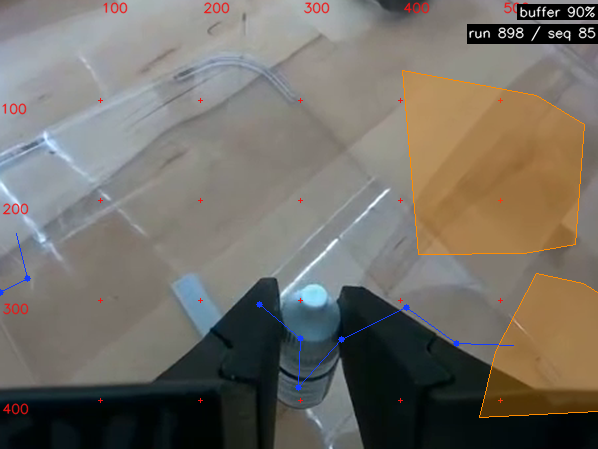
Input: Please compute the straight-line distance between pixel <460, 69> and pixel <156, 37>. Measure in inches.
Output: 6.0 inches.
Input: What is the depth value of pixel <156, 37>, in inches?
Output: 7.8 inches.
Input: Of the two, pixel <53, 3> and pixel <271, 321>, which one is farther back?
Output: Pixel <53, 3>.
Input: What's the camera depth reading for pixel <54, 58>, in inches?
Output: 7.2 inches.
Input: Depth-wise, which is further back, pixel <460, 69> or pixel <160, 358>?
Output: Pixel <460, 69>.
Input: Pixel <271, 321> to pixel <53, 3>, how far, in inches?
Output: 7.9 inches.
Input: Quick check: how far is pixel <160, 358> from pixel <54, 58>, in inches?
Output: 5.5 inches.
